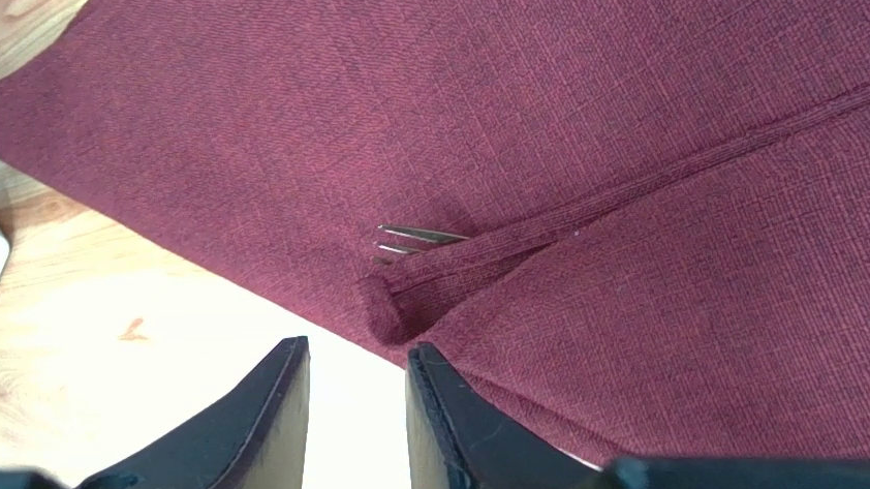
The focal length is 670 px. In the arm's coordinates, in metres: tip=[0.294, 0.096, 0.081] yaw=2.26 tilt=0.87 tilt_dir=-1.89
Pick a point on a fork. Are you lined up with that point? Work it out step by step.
Fork: pixel (411, 234)
Spot straight below the gripper: (470, 300)
Offset right in the picture ≈ -0.021 m
Offset up in the picture ≈ 0.019 m
Picture right, in the arm's axes = (cos(yaw), sin(yaw)) = (cos(2.26), sin(2.26)) = (-0.636, 0.772)
Picture up, in the arm's axes = (-sin(yaw), cos(yaw)) = (-0.772, -0.636)
Move = offset right × picture right + offset up × picture up = -0.021 × (-0.636, 0.772) + 0.019 × (-0.772, -0.636) = (-0.001, -0.028) m
Target = tip + move = (0.294, 0.096) + (-0.001, -0.028) = (0.293, 0.068) m
Length of the move = √((-0.001)² + (-0.028)²) = 0.028 m
Lined up (within 0.02 m)? 0.028 ≥ 0.02, so no
